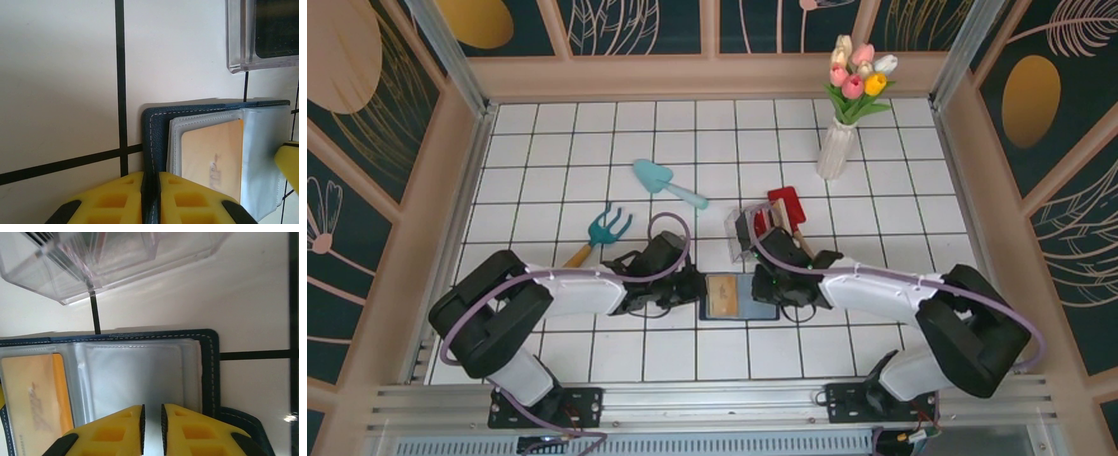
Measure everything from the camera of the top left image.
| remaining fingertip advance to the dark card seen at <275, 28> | 2 in |
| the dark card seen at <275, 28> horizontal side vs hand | Right |
